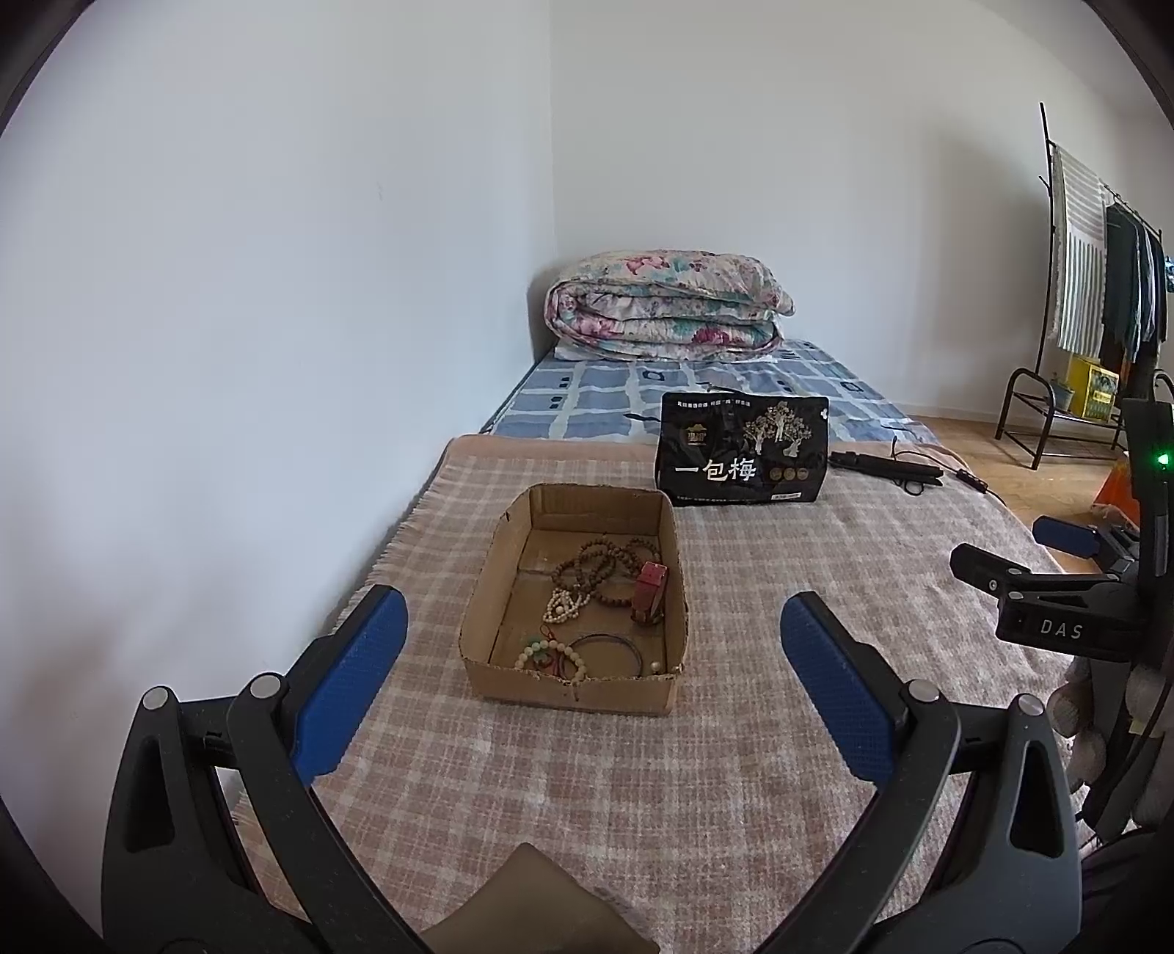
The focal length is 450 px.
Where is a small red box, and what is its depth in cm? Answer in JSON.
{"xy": [650, 591], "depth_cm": 38.1}
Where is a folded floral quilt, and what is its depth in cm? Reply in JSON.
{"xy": [665, 305], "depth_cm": 125.5}
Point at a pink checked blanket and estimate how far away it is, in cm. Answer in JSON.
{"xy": [734, 734], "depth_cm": 29.7}
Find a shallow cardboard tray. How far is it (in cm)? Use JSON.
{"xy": [573, 687], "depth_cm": 29.3}
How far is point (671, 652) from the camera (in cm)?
35.7
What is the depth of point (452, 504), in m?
0.605
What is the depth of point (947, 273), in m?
1.446
